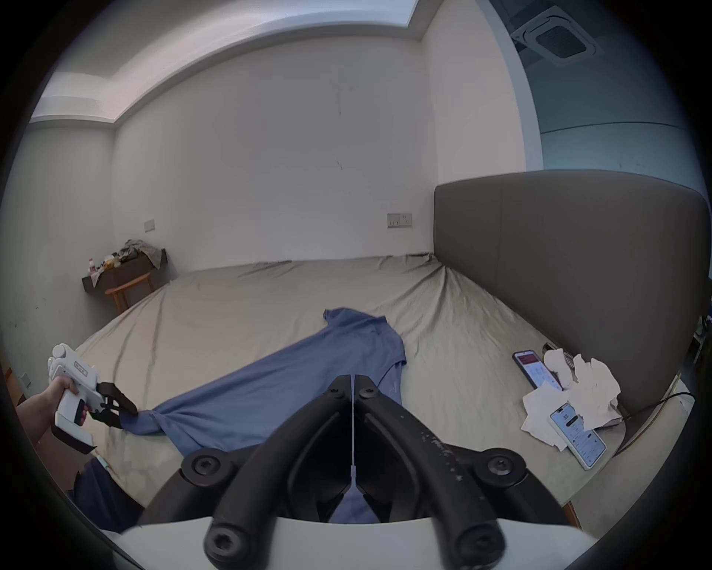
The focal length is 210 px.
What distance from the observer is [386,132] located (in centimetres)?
118.9

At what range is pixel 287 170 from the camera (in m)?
1.256

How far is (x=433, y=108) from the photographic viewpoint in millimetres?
1103

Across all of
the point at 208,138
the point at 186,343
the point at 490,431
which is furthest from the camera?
the point at 208,138

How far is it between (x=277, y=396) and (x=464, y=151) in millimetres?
1344

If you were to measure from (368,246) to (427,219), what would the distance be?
18.64 inches

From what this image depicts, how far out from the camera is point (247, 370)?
454 mm

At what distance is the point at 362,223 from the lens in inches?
55.72

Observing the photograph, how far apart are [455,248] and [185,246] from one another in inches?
79.98

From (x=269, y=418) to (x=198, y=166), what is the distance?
5.897ft

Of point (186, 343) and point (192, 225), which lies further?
point (192, 225)

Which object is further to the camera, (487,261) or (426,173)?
(426,173)

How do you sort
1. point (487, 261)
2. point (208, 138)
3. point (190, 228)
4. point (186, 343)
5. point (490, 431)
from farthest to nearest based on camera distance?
point (190, 228) > point (208, 138) > point (487, 261) > point (186, 343) > point (490, 431)

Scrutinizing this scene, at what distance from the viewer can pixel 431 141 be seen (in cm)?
121.1

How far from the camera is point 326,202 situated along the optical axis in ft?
4.443

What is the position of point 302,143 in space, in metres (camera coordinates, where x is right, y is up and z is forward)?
(-0.366, 0.972, 1.194)

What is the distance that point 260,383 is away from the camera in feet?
1.367

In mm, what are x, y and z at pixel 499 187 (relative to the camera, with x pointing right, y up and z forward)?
(548, 374, 628)

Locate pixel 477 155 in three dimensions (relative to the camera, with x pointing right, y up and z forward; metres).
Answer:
(0.609, 0.657, 0.814)

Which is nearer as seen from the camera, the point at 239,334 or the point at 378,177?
the point at 239,334

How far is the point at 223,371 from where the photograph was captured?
446 millimetres

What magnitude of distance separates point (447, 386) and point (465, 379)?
0.051 meters

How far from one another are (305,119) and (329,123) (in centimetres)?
17.0
